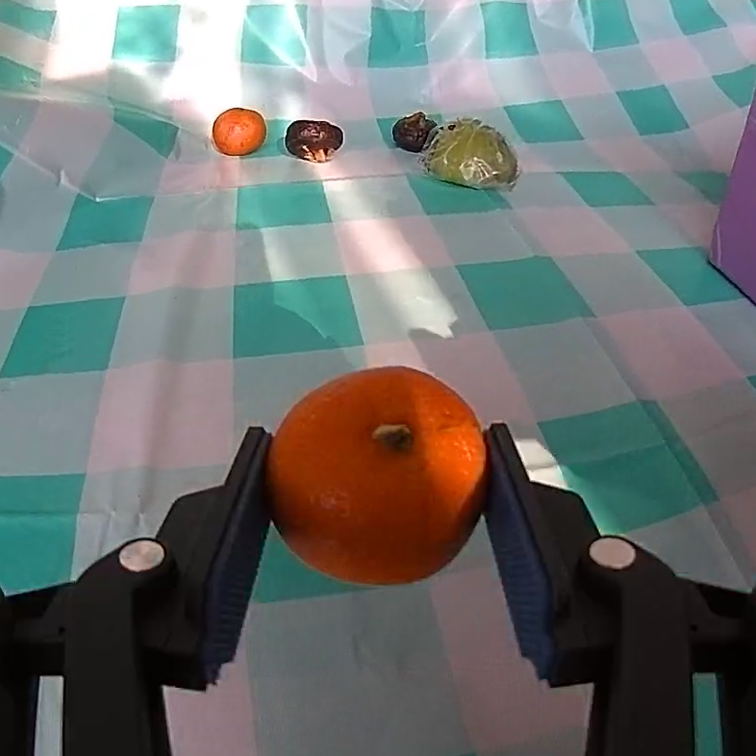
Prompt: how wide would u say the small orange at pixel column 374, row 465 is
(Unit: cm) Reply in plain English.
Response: The breadth of the small orange at pixel column 374, row 465 is about 3.9 centimetres.

